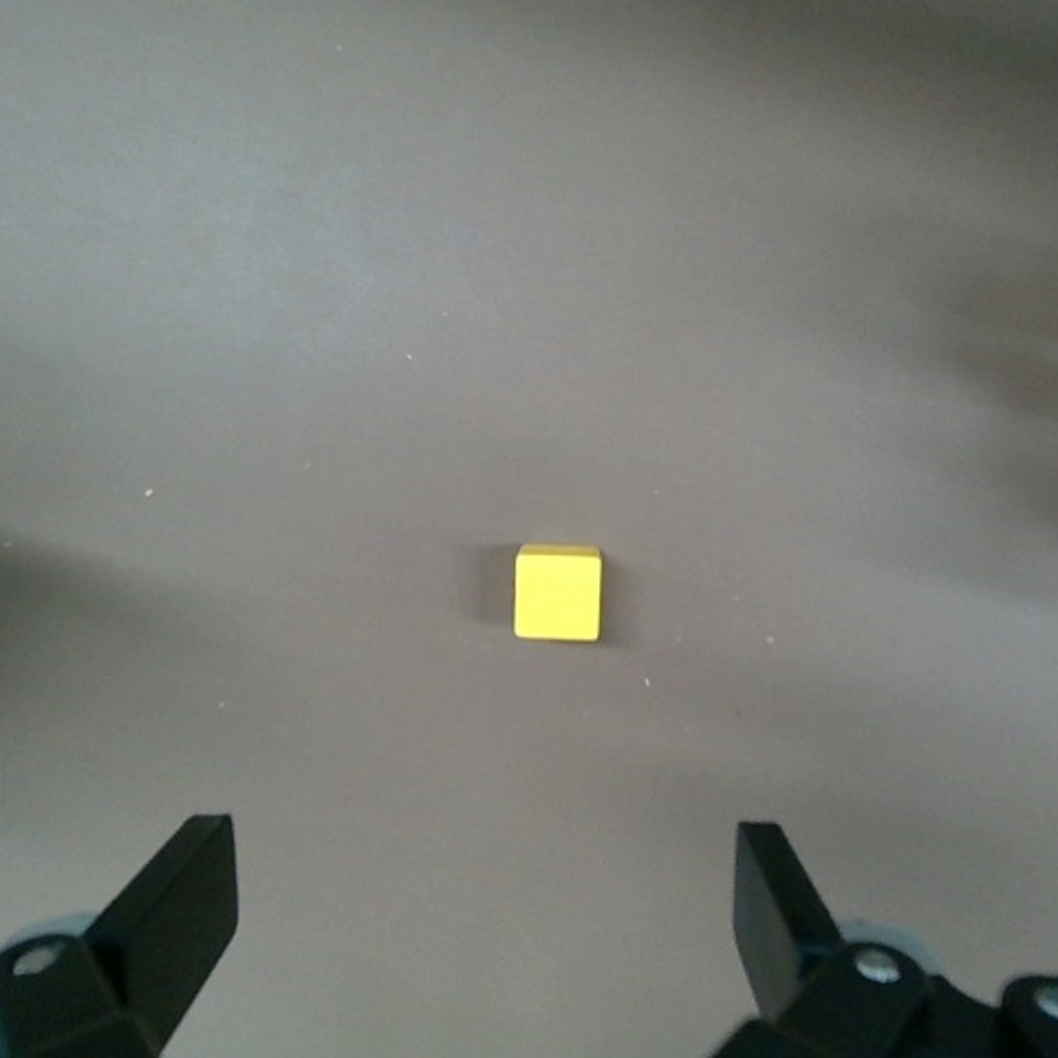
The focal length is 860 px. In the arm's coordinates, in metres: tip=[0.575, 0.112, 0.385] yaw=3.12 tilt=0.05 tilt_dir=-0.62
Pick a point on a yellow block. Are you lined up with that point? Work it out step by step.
Yellow block: at (556, 574)
Spot straight below the gripper: (549, 581)
Error right in the image ≈ 0.004 m
Error up in the image ≈ 0.004 m
Image right, in the arm's axes = (cos(yaw), sin(yaw)) = (cos(3.12), sin(3.12)) = (-1.000, 0.022)
Image up, in the arm's axes = (-sin(yaw), cos(yaw)) = (-0.022, -1.000)
Move = error right * image right + error up * image up = 0.004 * (-1.000, 0.022) + 0.004 * (-0.022, -1.000) = (-0.004, -0.004) m
New position = tip + move = (0.575, 0.112) + (-0.004, -0.004) = (0.571, 0.108) m
Length of the move = sqrt((-0.004)^2 + (-0.004)^2) = 0.006 m
Lined up (within 0.02 m)? 0.006 < 0.02, so yes
